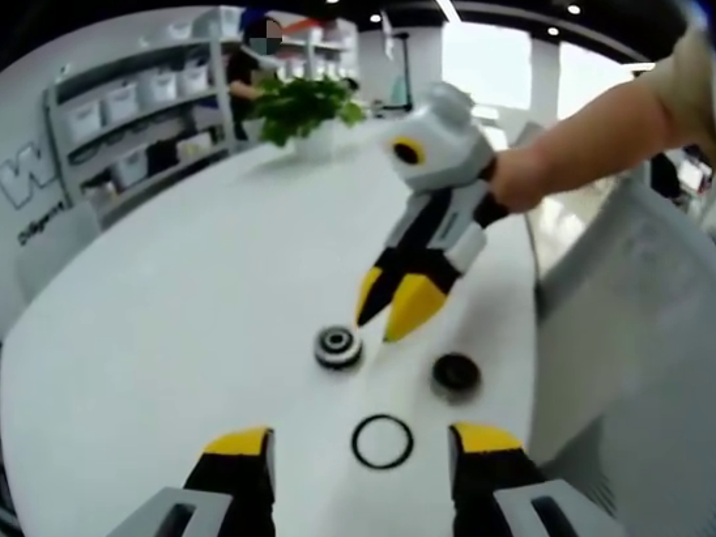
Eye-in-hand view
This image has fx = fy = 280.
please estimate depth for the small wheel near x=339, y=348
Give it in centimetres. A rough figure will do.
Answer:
23 centimetres
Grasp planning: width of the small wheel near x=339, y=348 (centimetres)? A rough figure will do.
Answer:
4 centimetres
